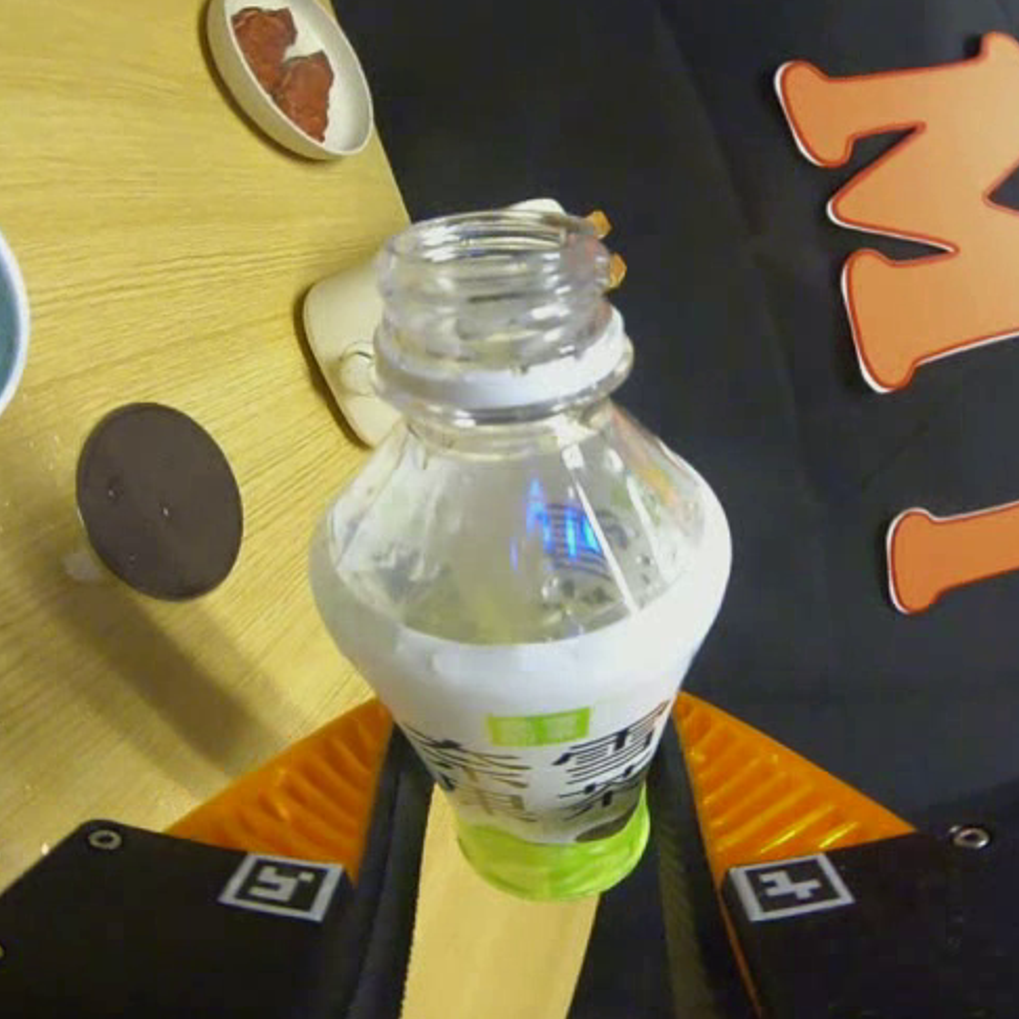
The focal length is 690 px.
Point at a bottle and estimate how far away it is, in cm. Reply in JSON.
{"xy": [523, 554], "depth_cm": 8.0}
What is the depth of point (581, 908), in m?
0.478
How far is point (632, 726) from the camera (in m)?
0.093
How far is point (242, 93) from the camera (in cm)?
39.5
